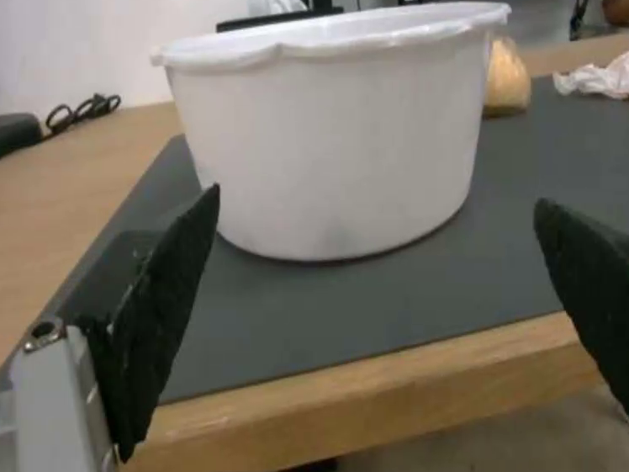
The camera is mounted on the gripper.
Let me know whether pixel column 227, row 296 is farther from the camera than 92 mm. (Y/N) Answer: Y
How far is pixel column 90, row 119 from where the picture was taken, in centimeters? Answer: Depth: 67.7 cm.
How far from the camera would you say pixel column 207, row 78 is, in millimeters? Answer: Its depth is about 192 mm.
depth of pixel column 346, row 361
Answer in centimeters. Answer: It's roughly 16.9 cm from the lens.
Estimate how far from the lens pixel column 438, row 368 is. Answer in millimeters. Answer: It's about 161 mm away.
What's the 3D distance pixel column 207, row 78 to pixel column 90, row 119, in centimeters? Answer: Somewhere around 58.3 cm.
